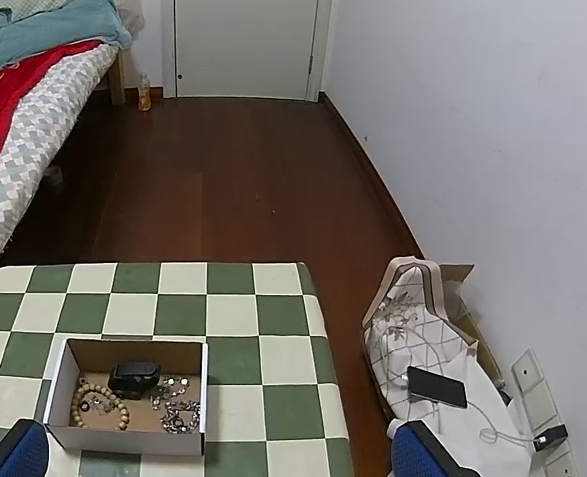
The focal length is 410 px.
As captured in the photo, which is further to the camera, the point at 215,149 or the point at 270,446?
the point at 215,149

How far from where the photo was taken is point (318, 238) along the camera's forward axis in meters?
1.485

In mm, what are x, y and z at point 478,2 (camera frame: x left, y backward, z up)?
(-552, -959, 685)

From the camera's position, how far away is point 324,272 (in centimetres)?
135.4

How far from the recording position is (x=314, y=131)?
219.2 cm

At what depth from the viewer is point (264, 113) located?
7.525ft

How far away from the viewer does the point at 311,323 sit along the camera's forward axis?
2.006 ft

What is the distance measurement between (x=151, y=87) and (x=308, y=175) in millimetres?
1175

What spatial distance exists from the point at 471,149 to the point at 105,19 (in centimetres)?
170.0

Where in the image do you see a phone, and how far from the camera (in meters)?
(436,388), 0.828 meters

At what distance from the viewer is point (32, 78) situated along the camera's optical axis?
121.1 cm

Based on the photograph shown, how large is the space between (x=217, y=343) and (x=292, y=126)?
1806 millimetres

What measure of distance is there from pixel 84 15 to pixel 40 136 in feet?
3.623

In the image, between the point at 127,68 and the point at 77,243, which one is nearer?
the point at 77,243

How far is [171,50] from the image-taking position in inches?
84.20

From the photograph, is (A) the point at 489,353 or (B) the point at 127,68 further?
(B) the point at 127,68

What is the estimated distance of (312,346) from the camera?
57.8 centimetres

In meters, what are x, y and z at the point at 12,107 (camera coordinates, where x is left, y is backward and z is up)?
(0.827, -1.014, 0.444)
